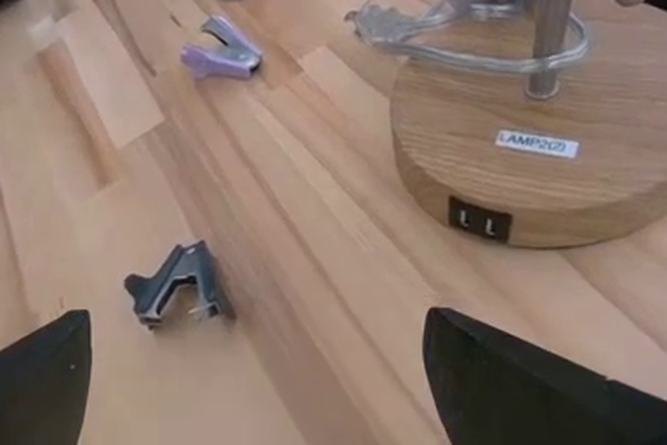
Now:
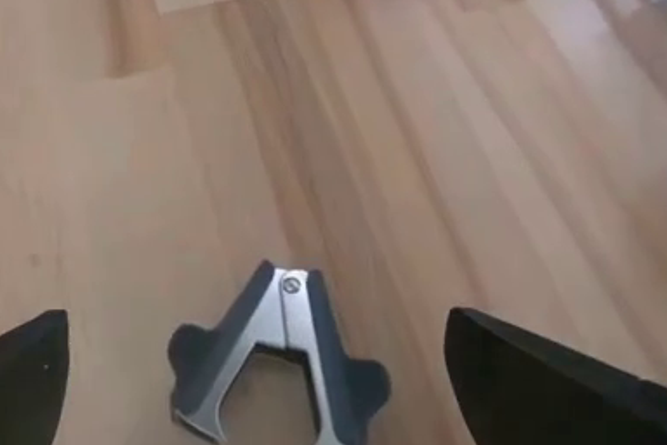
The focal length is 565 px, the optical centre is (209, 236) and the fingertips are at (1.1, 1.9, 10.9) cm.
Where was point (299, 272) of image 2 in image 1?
[193, 243]
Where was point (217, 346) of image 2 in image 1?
[155, 283]
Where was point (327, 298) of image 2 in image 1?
[207, 249]
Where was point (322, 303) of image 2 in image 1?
[204, 251]
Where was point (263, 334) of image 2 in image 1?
[177, 273]
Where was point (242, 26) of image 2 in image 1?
[157, 141]
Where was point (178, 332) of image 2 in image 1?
[127, 278]
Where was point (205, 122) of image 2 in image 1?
[147, 195]
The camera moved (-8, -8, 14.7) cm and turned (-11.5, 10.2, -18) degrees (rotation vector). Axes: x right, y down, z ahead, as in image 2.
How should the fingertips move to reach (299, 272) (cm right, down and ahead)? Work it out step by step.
Same point in image 1: (193, 243)
Lens distortion: small
With the camera's turn undone = (193, 243) rotated by (11.5, -10.2, 18) degrees = (108, 107)
Disparity in x = 108 - 299 = -191 px
Pixels from centre = 108 - 209 = -101 px
Depth = (focal length * move right - pixels from centre * move ahead) / disparity = (565 * (-8) - (-101) * 14.7) / (-191) = (-4520 - (-1484.7)) / (-191) = -3035.3 / (-191) = 15.9 cm
Right of the camera = (x - centre x) * depth / focal length = (299 - 209) * 15.9 / 565 = 2.5 cm
Down from the camera = (y - centre y) * depth / focal length = (272 - 236) * 15.9 / 565 = 1.0 cm
From the fingertips = (right, down, depth) - fingertips = (2.5, 1.0, 15.9) - (1.1, 1.9, 10.9) = (1.4, -0.9, 5.0) cm
Would closing now pinch that exact spot? no
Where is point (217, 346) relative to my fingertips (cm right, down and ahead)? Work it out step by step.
Same point in image 1: (155, 283)
Lens distortion: small
With the camera's turn undone = (155, 283) rotated by (11.5, -10.2, 18) degrees = (57, 134)
Disparity in y = 134 - 346 = -212 px
Pixels from centre = 134 - 236 = -102 px
Depth = (focal length * move down - pixels from centre * move ahead) / disparity = (565 * (-8) - (-102) * 14.7) / (-212) = (-4520 - (-1499.4)) / (-212) = -3020.6 / (-212) = 14.2 cm
Right of the camera = (x - centre x) * depth / focal length = (217 - 209) * 14.2 / 565 = 0.2 cm
Down from the camera = (y - centre y) * depth / focal length = (346 - 236) * 14.2 / 565 = 2.8 cm
From the fingertips = (right, down, depth) - fingertips = (0.2, 2.8, 14.2) - (1.1, 1.9, 10.9) = (-0.9, 0.9, 3.3) cm
Would closing now pinch that exact spot? no
